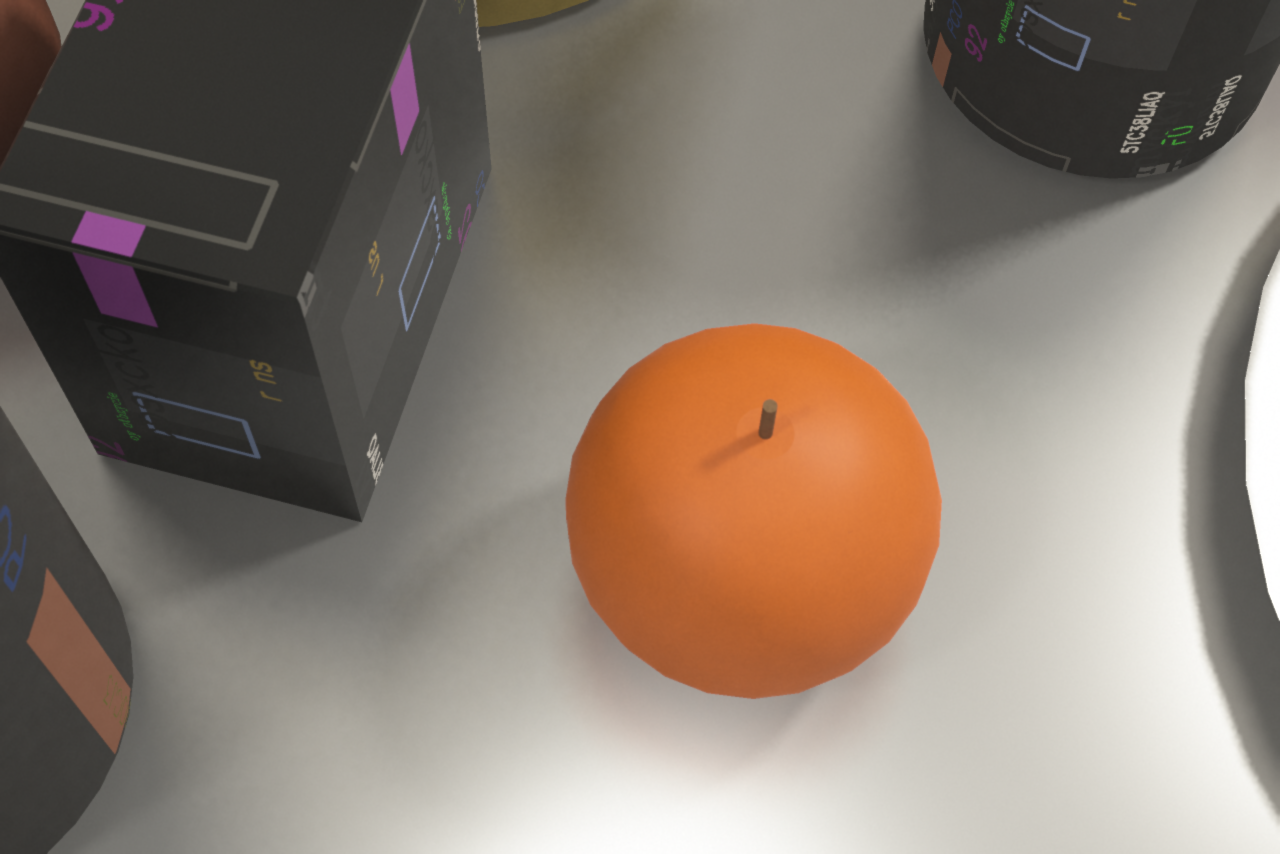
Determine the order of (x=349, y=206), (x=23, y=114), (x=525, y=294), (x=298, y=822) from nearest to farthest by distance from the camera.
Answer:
1. (x=349, y=206)
2. (x=298, y=822)
3. (x=23, y=114)
4. (x=525, y=294)

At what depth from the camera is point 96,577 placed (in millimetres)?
345

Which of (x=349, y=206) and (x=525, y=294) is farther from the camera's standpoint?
(x=525, y=294)

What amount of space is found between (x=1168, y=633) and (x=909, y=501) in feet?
0.261

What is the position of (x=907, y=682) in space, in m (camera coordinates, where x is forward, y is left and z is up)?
(0.370, -0.052, -0.050)

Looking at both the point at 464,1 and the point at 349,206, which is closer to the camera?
the point at 349,206

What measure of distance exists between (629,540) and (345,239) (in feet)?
0.232

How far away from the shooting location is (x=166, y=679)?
368 mm

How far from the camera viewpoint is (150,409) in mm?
360

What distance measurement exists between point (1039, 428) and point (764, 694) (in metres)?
0.096

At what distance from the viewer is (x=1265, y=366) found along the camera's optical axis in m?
0.387

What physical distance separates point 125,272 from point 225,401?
42mm

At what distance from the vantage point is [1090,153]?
41.0cm

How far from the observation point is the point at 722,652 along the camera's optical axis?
327 mm

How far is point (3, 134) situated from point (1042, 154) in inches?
8.62

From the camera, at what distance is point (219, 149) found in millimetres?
317

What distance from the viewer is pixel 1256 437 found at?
0.379 metres

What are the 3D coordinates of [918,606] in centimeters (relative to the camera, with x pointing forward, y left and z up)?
(37.7, -5.6, -3.6)

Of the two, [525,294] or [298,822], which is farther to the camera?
[525,294]

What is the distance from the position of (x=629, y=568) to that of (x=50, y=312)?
0.366 feet

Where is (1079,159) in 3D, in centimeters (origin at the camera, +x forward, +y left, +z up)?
(41.2, -9.6, 5.8)

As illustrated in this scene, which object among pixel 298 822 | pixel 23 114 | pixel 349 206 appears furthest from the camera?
pixel 23 114

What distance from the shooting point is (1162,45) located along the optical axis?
14.78 inches
